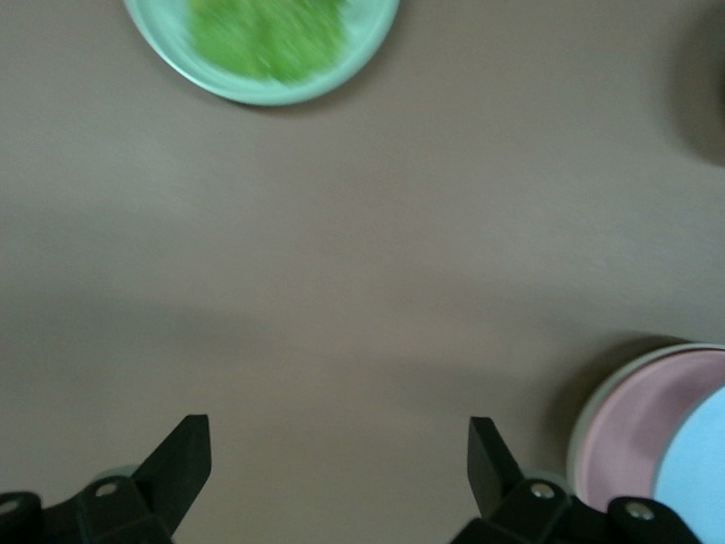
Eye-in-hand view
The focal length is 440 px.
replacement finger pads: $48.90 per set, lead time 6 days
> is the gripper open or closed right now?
Open, jaws apart
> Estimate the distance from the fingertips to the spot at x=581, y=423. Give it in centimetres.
roughly 28.2 centimeters
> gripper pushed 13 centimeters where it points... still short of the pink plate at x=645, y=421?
yes
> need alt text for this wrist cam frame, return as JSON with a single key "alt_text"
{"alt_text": "Wrist camera view of a grey-beige surface with a mint dish of shredded green stuff at the top, overlapping pastel dishes at lower right and black gripper fingers along the bottom."}
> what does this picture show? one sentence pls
A robot gripper's black fingers sit over a plain greyish surface, with a mint-coloured dish holding something green and shredded at the top and a stack of pastel dishes at the lower right.
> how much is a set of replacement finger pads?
A set of replacement finger pads costs $48.90.
